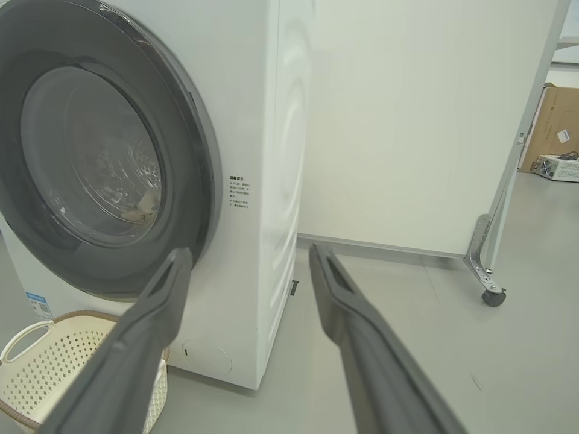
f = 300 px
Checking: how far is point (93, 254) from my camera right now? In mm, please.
519 millimeters
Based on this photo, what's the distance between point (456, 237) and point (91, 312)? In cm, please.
116.9 centimeters
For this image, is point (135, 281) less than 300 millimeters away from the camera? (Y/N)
N
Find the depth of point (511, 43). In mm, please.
904 millimeters
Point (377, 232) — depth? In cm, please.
116.4 centimeters
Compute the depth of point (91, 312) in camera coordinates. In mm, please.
602 millimeters
